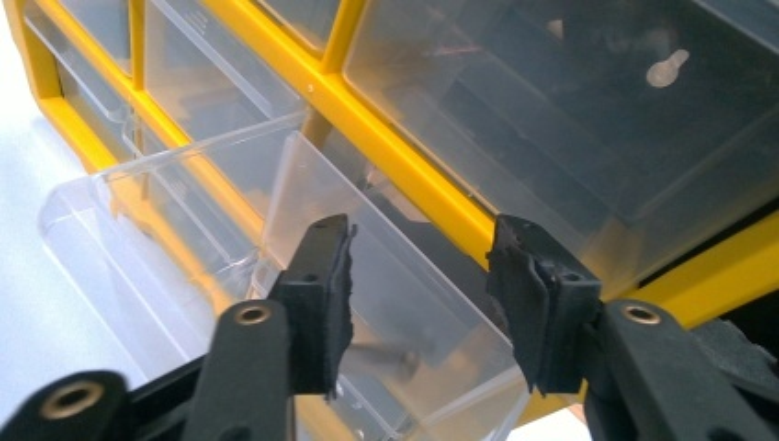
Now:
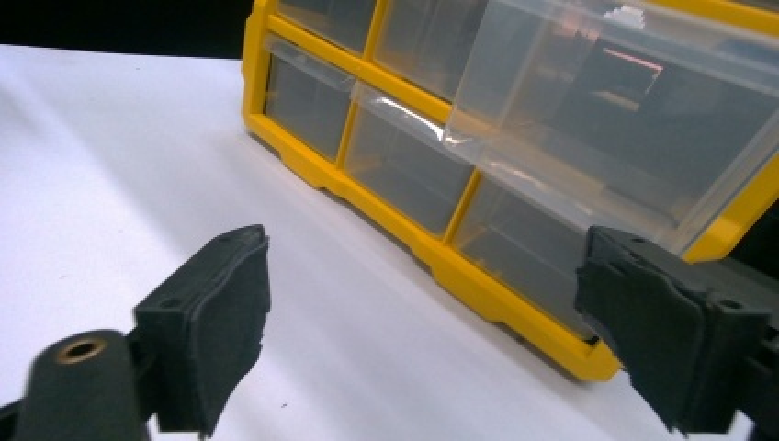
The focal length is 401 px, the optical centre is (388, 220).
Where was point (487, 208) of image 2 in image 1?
hidden
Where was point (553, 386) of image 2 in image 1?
out of view
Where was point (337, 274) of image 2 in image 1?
[107, 353]
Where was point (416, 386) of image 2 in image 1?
out of view
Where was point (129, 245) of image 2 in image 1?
out of view
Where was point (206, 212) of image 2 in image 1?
out of view
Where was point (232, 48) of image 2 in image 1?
out of view
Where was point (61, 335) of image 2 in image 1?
out of view
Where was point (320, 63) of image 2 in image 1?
[91, 70]
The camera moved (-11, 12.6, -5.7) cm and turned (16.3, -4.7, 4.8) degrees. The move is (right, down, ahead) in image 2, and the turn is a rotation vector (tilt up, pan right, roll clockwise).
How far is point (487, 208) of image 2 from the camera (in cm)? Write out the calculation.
Same point in image 1: hidden, so can't triangulate
Depth by eye ≈ 27.4 cm
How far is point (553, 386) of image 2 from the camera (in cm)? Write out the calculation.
Same point in image 1: out of view, so can't triangulate
Depth by eye ≈ 25.5 cm
